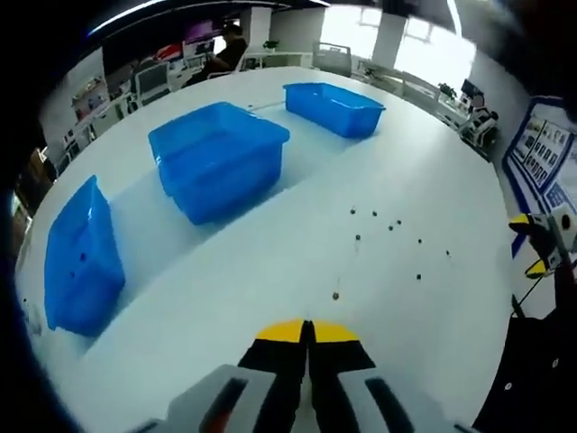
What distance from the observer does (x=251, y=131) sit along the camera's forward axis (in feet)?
0.650

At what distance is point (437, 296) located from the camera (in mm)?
144

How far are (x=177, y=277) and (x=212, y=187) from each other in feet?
0.272

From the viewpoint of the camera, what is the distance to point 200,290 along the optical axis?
0.428 ft

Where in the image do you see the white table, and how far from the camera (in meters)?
(270, 271), 0.147 meters

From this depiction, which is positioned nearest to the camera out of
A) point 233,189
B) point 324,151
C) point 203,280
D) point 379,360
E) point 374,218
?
point 379,360

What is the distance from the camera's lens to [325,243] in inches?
6.53

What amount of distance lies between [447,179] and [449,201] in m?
0.071

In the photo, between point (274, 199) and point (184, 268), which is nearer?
point (184, 268)

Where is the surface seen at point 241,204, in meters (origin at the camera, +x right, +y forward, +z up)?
(-0.060, 0.180, 0.029)

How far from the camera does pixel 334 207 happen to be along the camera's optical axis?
7.50 inches

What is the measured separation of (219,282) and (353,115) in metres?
0.278

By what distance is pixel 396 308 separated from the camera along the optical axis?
13.7cm

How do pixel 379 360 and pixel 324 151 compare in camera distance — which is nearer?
pixel 379 360

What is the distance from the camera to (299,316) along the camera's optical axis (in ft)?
0.427

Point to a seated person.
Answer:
(225, 54)

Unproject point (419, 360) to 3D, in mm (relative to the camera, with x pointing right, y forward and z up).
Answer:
(101, 111, -108)

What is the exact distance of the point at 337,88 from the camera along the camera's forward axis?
0.310 meters

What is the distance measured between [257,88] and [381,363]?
2.101ft
